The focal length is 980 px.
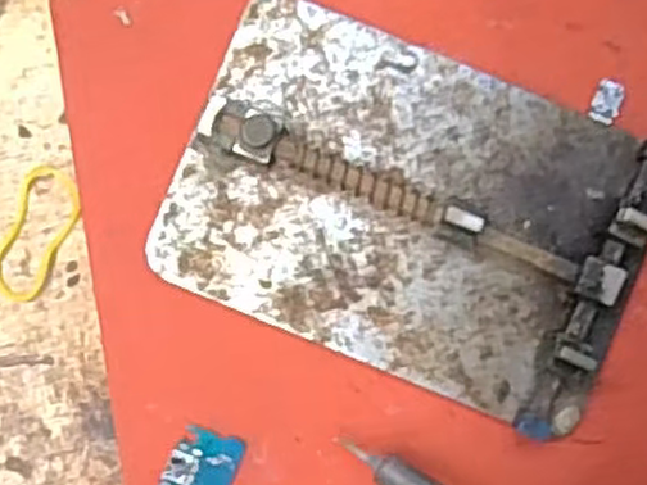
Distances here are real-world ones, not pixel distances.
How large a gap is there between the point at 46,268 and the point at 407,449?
10.5 cm

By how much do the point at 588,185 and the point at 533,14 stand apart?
0.047 metres

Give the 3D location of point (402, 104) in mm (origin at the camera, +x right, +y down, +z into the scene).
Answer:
(20, -35, 253)

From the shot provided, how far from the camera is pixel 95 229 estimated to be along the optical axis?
0.814 feet

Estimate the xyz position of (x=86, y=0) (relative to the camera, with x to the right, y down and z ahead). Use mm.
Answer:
(-62, -63, 253)

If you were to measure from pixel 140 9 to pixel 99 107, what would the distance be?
28mm

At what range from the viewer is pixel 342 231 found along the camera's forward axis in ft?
0.819

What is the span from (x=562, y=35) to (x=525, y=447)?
0.351 feet

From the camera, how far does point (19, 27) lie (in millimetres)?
256

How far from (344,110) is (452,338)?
2.53 inches

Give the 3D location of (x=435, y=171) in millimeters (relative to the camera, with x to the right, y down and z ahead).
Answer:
(28, -18, 253)

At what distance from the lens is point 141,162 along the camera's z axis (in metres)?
0.248

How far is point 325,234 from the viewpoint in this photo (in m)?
0.249

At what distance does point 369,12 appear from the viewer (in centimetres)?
25.6

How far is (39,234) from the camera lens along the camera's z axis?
9.94 inches

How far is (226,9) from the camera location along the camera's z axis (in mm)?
254

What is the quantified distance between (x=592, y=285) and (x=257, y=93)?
0.096m

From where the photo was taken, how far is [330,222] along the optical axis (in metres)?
0.250
